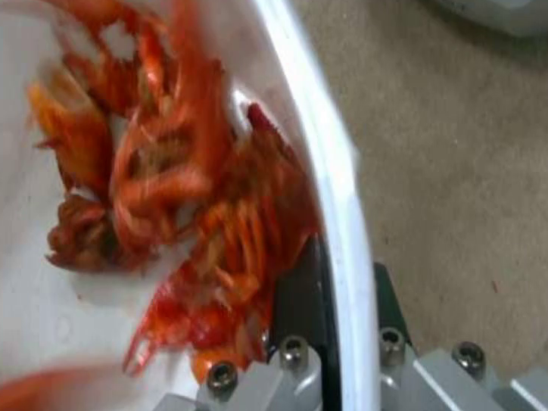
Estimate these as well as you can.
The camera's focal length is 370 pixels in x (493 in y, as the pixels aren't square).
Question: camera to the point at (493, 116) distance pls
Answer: 24.2 inches

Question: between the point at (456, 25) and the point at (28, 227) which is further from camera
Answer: The point at (456, 25)

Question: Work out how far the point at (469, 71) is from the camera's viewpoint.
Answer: 25.0 inches

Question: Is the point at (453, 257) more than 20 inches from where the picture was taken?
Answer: Yep

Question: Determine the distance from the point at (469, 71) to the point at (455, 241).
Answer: 8.9 inches

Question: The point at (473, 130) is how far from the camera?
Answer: 24.7 inches

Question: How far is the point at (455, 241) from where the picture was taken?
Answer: 24.7 inches

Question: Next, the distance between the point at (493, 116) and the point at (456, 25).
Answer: 5.6 inches

